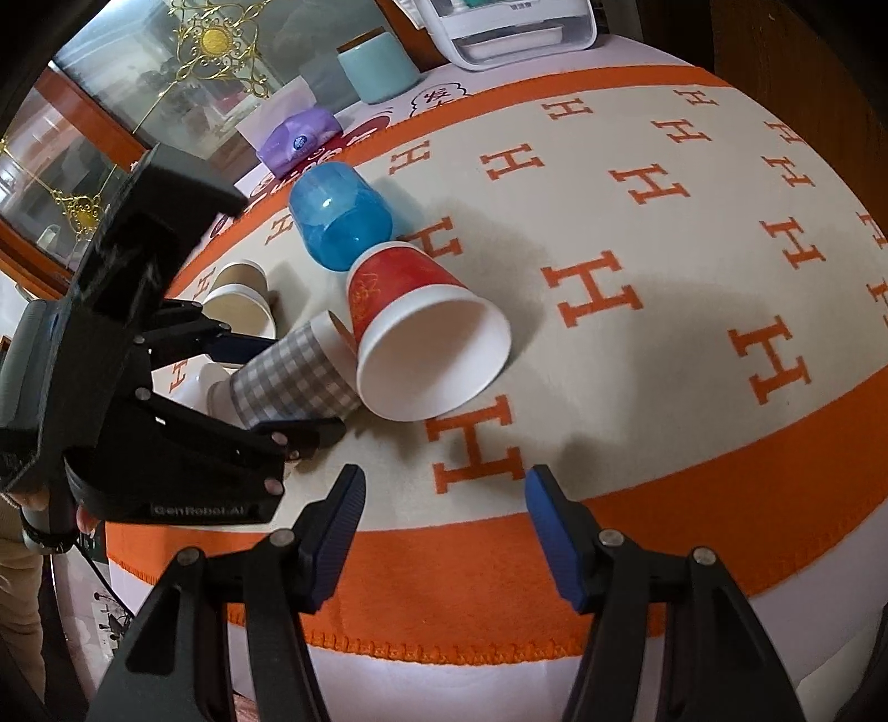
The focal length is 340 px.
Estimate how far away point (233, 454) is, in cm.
11.3
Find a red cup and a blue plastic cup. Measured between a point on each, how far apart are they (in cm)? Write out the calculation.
Red cup: at (433, 342), depth ≈ 15.2 cm
Blue plastic cup: at (340, 216), depth ≈ 20.5 cm
Gap in the image plane ≈ 11.6 cm
Depth gap = 20.5 − 15.2 = 5.3 cm
Distance = √(gap in the image plane² + depth gap²) = √(11.6² + 5.3²) = 12.8 cm
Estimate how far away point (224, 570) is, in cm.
6.4
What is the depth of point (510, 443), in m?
0.160
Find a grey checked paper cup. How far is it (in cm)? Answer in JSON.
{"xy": [303, 377], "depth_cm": 15.3}
